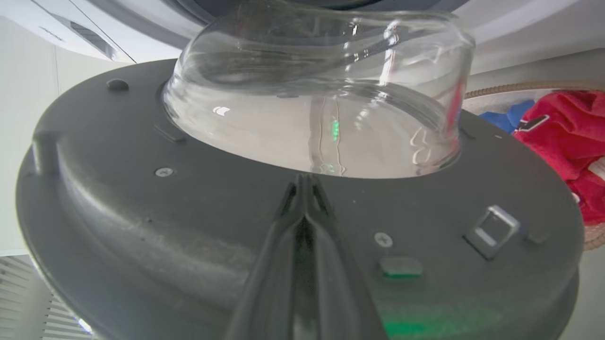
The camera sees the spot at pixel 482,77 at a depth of 0.445 meters.
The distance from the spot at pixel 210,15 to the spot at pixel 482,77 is 0.497 meters.
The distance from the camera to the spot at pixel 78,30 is 0.302 meters.
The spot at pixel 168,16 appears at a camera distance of 0.308 meters.
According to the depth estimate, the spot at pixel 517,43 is 0.327 meters from the camera.
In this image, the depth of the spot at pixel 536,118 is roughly 0.339 meters.
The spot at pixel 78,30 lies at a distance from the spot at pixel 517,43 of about 0.622 meters.
